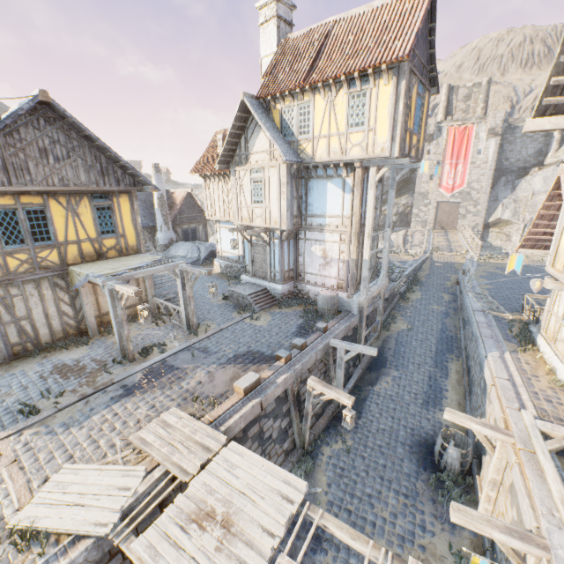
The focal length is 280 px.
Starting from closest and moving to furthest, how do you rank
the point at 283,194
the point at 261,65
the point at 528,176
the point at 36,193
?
1. the point at 36,193
2. the point at 283,194
3. the point at 261,65
4. the point at 528,176

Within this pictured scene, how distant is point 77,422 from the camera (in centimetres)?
749

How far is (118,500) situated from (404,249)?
27308 mm

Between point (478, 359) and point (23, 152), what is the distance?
18247 millimetres

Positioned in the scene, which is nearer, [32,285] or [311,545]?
[311,545]

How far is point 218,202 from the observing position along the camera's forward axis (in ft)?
61.0

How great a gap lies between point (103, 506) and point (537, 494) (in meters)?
8.23

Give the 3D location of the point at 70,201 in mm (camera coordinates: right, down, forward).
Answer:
(-8126, -3092, 10812)

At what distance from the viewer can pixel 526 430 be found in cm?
687

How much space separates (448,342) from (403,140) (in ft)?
36.0

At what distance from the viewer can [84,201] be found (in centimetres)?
1121

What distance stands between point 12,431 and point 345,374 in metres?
11.4

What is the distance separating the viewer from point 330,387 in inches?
340

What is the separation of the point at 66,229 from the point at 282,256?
9.21 m

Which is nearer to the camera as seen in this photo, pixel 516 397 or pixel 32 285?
pixel 516 397

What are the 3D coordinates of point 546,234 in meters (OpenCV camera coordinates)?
(9.49, -1.69, 10.10)

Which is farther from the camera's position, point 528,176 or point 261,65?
point 528,176

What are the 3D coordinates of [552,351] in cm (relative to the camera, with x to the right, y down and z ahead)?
(932, 238, 970)

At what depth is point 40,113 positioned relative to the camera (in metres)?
9.55

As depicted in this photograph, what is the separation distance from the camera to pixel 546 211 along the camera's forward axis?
938 centimetres

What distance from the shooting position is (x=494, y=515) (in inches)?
286

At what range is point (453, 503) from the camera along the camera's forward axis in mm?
5312

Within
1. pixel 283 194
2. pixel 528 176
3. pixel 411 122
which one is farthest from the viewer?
pixel 528 176
